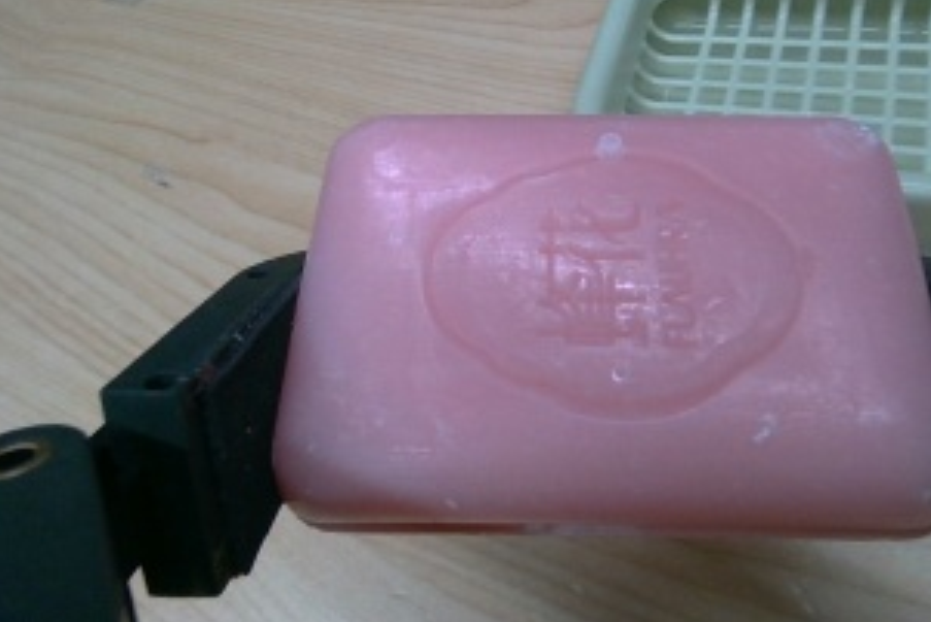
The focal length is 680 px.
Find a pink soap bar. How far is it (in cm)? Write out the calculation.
Position in the image: (617, 335)
Edge pixels: (618, 119), (618, 527)
Span in the image = 527 - 119 = 408 px
Actual span ~ 4.7 cm
Depth = focal length * actual span / span in the image = 680 * 4.7 / 408 = 7.8 cm
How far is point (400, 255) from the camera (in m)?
0.08
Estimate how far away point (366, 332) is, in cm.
7.5
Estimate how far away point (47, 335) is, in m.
0.21
